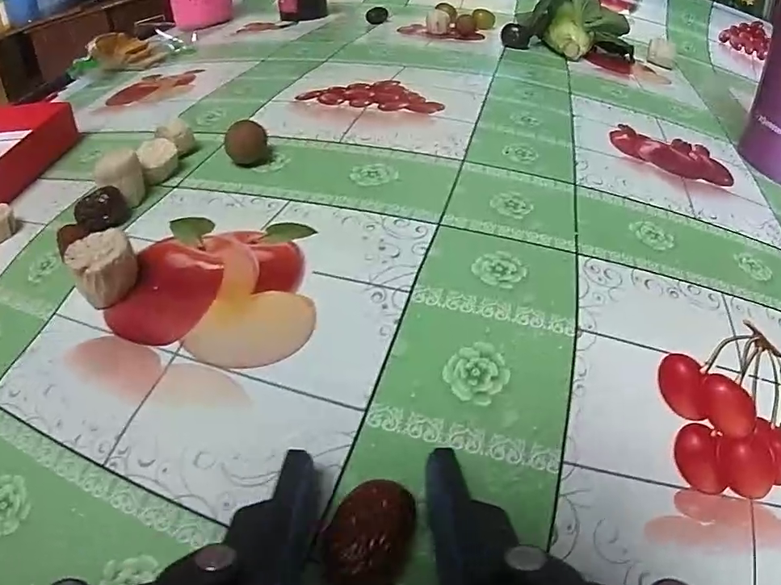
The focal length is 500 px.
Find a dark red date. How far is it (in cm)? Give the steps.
Location: (370, 534)
Edge pixels: (326, 524), (410, 549)
Size in the image = sqrt((410 - 326)^2 + (549 - 524)^2) = 88 px
Physical size: about 2.1 cm
Distance from the camera = focal length * physical size / size in the image = 500 * 2.1 / 88 = 11.9 cm
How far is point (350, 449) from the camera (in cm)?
13.5
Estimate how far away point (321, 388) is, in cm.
14.9
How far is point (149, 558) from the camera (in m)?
0.113
